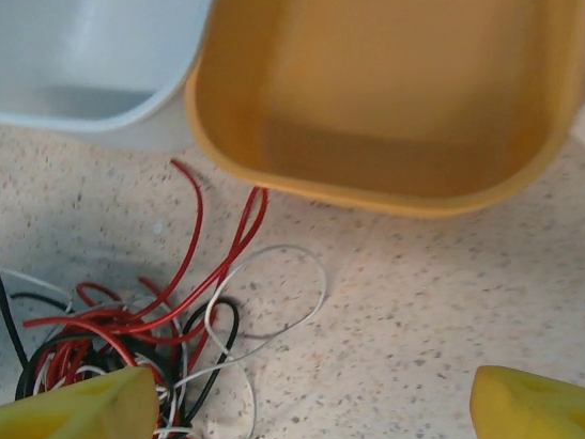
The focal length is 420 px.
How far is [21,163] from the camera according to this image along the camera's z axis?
0.298m

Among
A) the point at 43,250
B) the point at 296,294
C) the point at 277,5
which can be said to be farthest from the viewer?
the point at 43,250

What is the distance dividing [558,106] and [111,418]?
6.72 inches

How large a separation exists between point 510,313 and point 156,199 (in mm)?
211

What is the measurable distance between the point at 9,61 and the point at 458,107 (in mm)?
273

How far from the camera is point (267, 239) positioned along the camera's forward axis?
0.240 meters

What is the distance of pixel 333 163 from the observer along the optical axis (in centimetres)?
23.4

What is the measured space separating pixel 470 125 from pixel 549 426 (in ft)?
0.608

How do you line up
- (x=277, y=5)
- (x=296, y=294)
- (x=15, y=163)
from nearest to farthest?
(x=296, y=294) → (x=277, y=5) → (x=15, y=163)

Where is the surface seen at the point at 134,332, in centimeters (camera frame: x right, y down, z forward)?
(-7.8, 5.6, 20.7)

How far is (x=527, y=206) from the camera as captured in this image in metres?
0.209

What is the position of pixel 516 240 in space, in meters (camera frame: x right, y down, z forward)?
(0.113, 0.011, 0.207)

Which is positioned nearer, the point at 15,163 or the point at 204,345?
the point at 204,345

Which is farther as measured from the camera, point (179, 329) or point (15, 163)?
point (15, 163)

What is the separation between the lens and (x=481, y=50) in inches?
8.90

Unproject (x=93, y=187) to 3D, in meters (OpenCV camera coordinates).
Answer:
(-0.130, -0.021, 0.279)

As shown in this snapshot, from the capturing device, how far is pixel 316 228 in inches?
9.24

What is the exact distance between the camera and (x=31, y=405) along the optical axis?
73 mm

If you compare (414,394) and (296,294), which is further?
(296,294)

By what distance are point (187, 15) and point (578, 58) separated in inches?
9.17

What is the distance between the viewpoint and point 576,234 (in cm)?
20.0

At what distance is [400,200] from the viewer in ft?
0.512

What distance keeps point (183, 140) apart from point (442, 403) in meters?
0.196
